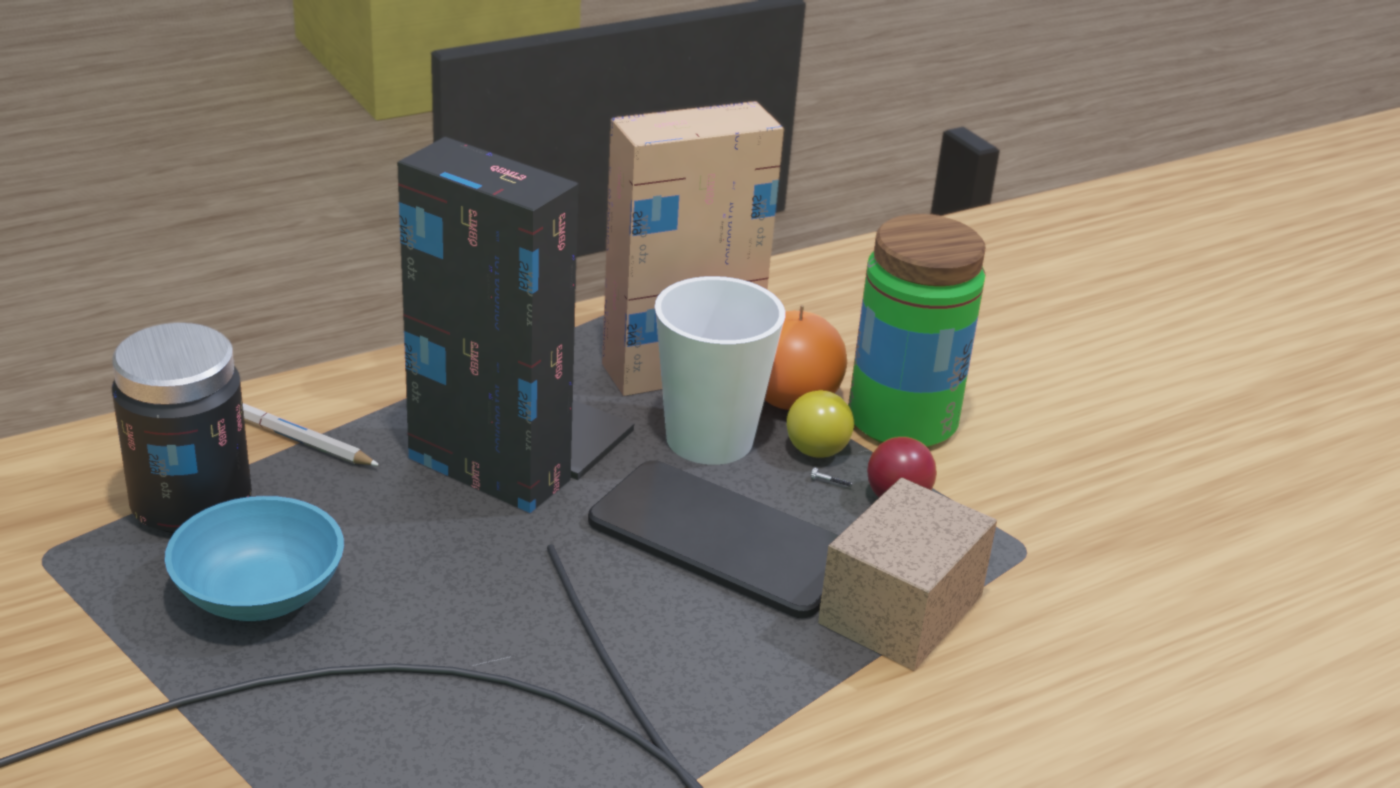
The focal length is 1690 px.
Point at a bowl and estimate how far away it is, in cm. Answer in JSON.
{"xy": [255, 556], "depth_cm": 89.6}
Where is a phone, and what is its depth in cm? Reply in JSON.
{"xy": [718, 536], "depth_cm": 92.9}
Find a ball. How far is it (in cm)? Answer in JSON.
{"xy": [820, 424], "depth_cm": 98.6}
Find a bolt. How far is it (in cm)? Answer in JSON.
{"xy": [828, 478], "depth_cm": 98.8}
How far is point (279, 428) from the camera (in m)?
0.991
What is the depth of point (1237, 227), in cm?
130.4
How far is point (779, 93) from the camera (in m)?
2.516
